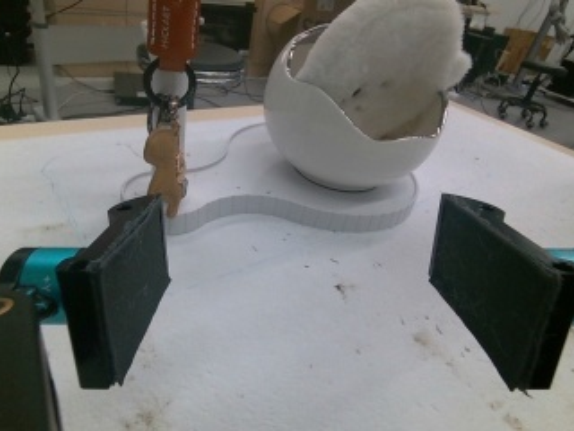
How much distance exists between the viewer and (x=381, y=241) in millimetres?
288

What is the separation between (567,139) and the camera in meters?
3.00

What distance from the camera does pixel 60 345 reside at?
0.17m

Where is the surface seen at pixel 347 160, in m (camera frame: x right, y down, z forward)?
(0.040, -0.037, 0.267)

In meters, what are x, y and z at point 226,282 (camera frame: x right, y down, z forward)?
(-0.034, 0.038, 0.220)

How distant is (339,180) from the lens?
287 millimetres

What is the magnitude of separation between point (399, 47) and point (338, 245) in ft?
0.44

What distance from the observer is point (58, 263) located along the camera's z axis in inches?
2.73

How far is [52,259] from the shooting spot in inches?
2.80

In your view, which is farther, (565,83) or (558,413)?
(565,83)

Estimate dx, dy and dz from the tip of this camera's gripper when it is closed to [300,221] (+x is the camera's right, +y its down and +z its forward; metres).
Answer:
(0.006, -0.003, 0.170)

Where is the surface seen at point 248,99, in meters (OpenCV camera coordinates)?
(-0.246, -0.731, 2.450)

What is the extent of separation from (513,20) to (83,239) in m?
4.28

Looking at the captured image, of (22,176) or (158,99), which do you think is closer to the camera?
(158,99)

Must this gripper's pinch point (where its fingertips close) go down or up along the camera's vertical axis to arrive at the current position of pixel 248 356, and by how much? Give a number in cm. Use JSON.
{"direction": "down", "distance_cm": 5.9}

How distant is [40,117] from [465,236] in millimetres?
1949

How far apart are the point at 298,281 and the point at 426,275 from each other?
9.0 cm

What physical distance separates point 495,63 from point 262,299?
13.260ft

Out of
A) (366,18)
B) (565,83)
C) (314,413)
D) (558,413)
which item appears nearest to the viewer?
(314,413)

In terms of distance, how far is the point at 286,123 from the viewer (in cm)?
27.3

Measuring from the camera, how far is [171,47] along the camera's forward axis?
0.20 metres

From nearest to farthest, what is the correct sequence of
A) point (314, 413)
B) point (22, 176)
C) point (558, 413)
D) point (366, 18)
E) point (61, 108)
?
point (314, 413)
point (558, 413)
point (366, 18)
point (22, 176)
point (61, 108)

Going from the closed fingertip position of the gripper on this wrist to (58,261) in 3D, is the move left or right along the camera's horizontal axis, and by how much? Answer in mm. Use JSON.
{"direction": "left", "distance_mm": 46}

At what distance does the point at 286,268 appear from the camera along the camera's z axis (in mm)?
241

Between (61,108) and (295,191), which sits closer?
(295,191)

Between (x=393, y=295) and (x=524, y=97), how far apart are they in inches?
147.27

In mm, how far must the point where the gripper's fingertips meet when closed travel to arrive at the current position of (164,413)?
98
